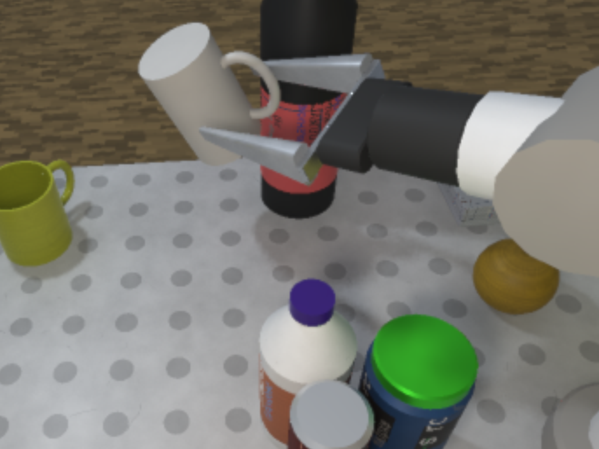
Give me the depth of the jar at pixel (414,393). Use centimetres. Leave out the unit. Answer: 38.4
For this image, determine the depth of the mug at pixel (30,224). Use centimetres. Leave out the unit. Answer: 57.7
Is the spot at pixel (444,234) or the can at pixel (329,435) the nearer one? Answer: can at pixel (329,435)
